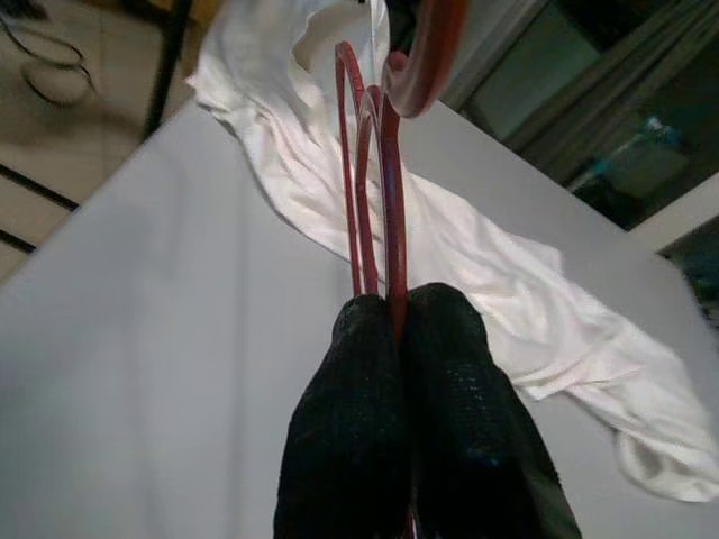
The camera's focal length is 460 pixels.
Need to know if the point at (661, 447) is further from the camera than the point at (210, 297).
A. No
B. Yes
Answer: B
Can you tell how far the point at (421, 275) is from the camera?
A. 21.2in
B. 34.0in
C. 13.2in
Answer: C
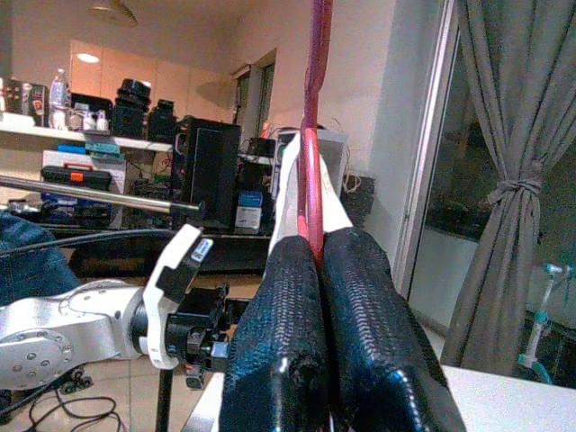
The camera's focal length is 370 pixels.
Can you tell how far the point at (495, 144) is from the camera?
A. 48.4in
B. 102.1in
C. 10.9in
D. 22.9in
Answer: A
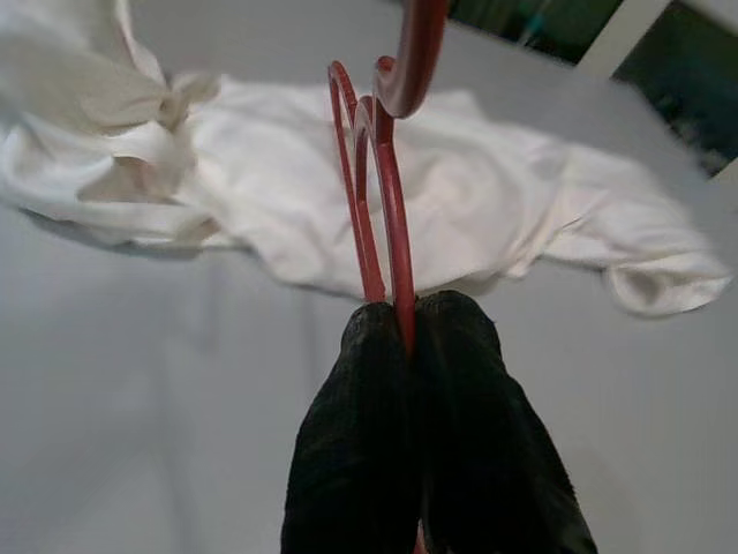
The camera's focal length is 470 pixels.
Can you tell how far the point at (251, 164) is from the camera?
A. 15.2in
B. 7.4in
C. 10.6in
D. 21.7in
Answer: C
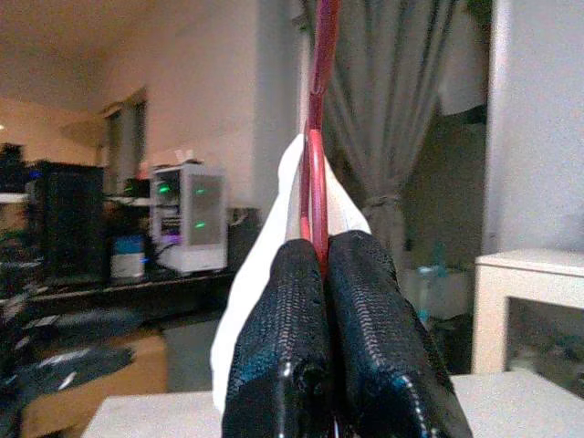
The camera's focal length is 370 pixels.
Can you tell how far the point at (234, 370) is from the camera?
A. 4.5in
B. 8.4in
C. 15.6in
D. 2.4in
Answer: D
